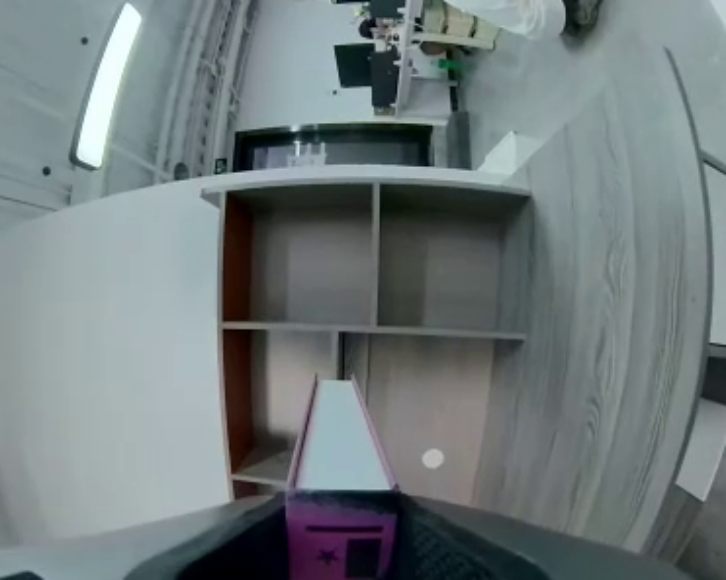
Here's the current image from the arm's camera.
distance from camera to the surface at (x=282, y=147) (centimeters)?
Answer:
302.6 cm
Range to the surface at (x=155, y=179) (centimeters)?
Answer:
252.0 cm
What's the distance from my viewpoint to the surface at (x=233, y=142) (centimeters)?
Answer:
307.5 cm
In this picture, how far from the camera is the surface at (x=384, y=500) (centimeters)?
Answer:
7.6 cm
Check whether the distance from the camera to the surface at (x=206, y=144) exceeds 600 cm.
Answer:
no
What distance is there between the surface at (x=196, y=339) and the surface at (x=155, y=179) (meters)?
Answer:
2.679 m
